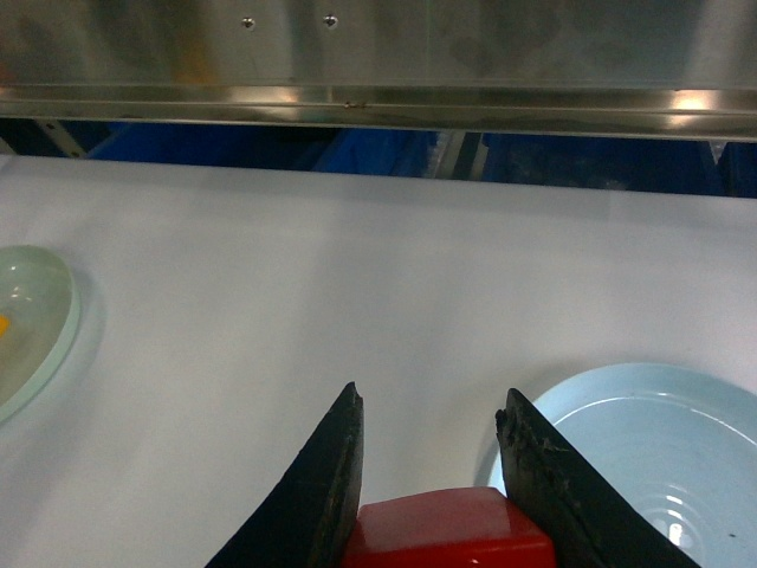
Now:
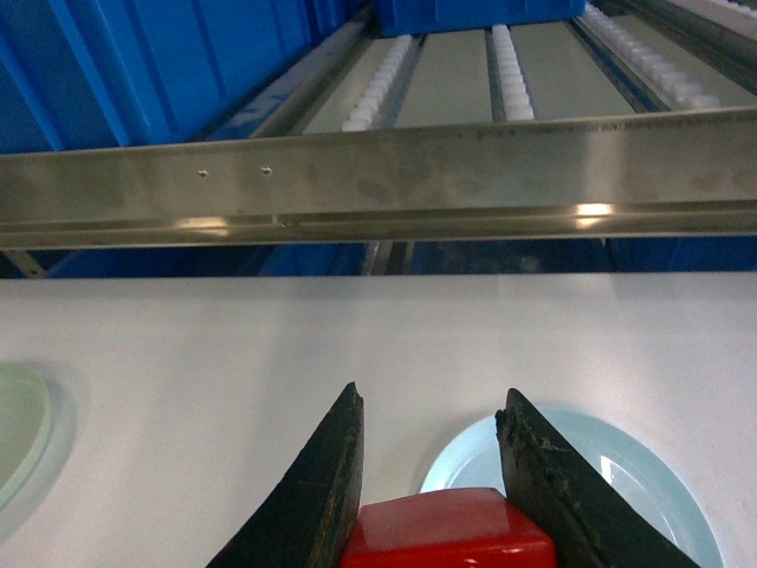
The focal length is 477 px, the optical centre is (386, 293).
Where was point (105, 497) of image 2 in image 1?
[130, 407]
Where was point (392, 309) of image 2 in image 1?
[470, 223]
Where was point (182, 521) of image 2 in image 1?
[211, 445]
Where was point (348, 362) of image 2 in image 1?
[412, 285]
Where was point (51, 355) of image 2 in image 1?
[82, 243]
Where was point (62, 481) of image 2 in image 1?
[86, 382]
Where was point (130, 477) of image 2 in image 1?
[157, 388]
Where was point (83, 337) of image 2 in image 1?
[115, 227]
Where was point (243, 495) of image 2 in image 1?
[279, 424]
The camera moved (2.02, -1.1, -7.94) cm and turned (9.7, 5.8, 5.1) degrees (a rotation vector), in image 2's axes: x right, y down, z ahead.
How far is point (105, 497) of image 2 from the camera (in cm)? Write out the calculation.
Same point in image 1: (130, 407)
Lens distortion: small
With the camera's turn undone = (130, 407) rotated by (-9.7, -5.8, -5.1) degrees = (61, 536)
Parallax in x = 61 − 105 = -44 px
Pixels from centre = 61 − 386 = -325 px
Depth = (focal length × move right − pixels from centre × move ahead) ÷ parallax = (477 × 2.02 − (-325) × (-7.94)) ÷ (-44) = (963.54 − 2580.5) ÷ (-44) = -1616.96 ÷ (-44) = 36.7 cm
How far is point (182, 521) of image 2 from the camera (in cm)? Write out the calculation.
Same point in image 1: (211, 445)
Lens distortion: small
With the camera's turn undone = (211, 445) rotated by (-9.7, -5.8, -5.1) degrees = (158, 569)
Parallax in y = 569 − 521 = 48 px
Pixels from centre = 569 − 293 = 276 px
Depth = (focal length × move down − pixels from centre × move ahead) ÷ parallax = (477 × (-1.1) − 276 × (-7.94)) ÷ 48 = (-524.7 − (-2191.44)) ÷ 48 = 1666.74 ÷ 48 = 34.7 cm
